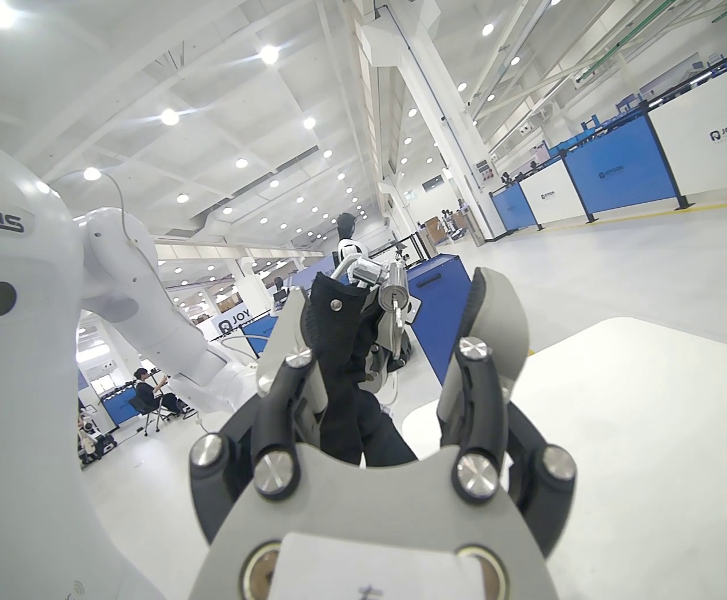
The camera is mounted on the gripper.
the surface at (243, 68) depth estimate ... 10 feet
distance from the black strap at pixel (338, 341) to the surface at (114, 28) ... 12 feet
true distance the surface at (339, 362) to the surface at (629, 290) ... 8 feet
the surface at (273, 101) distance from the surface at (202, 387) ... 15 feet
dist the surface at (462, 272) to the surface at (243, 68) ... 12 feet
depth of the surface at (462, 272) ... 5 feet
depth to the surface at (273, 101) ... 13 feet
